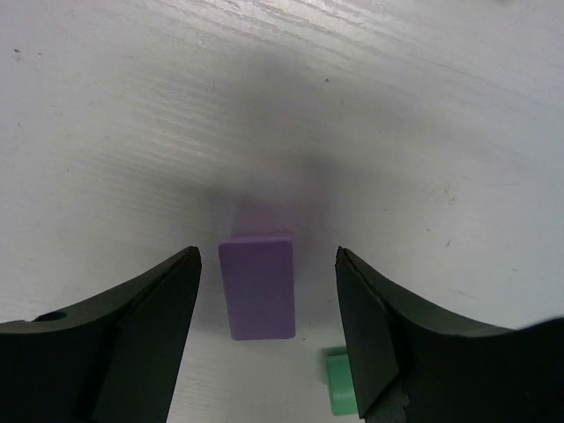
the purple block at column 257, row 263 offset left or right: Left: 4 millimetres
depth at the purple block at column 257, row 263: 142 millimetres
